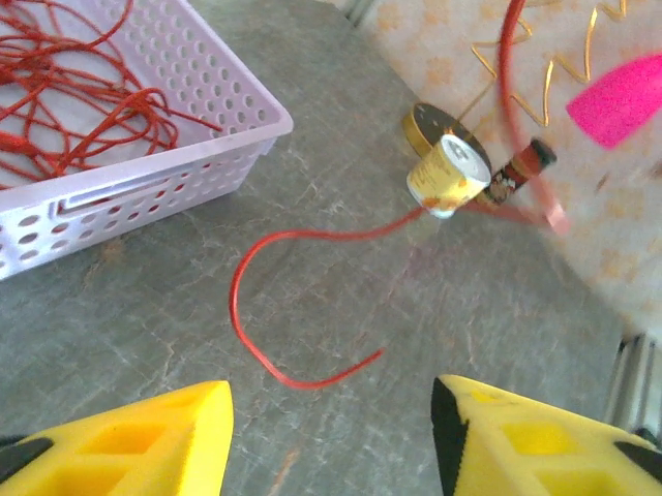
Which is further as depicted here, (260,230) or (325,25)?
(325,25)

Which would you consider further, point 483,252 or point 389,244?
point 483,252

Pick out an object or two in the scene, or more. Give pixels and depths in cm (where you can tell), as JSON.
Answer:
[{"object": "loose red cable", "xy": [235, 309]}, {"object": "small tin can", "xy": [450, 176], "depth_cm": 44.5}]

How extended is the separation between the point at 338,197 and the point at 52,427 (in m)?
0.291

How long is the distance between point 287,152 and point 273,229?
10.5 centimetres

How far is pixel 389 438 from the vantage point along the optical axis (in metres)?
0.280

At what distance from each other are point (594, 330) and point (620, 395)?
0.082m

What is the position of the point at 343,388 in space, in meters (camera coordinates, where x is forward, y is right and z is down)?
(0.284, 0.013, 0.097)

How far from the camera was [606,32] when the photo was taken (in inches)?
21.28

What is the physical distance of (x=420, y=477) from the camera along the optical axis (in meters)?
0.275

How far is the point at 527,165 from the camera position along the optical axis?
50.8 centimetres

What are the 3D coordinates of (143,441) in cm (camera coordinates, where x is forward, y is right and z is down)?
(7.2, -3.3, 3.5)

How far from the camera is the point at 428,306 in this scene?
0.382m

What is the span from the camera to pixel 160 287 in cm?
25.7

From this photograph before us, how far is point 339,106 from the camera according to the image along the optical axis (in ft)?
1.681

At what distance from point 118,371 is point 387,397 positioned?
18.2cm

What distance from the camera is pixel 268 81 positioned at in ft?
1.513

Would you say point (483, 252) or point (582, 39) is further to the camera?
point (582, 39)
